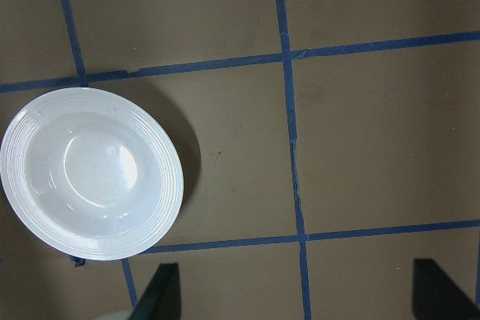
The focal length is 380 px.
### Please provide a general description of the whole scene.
A round white plate rests at the left of a brown tiled surface with dark blue lines between the tiles. Dark gripper fingers are visible along the bottom edge, and most of the remaining surface is clear.

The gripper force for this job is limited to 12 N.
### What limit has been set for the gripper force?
12 N

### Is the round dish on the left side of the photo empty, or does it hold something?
The round dish is empty.

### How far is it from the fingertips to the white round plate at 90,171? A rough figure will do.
approximately 40 centimetres

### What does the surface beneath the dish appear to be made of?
Apparently ceramic or stone tiles

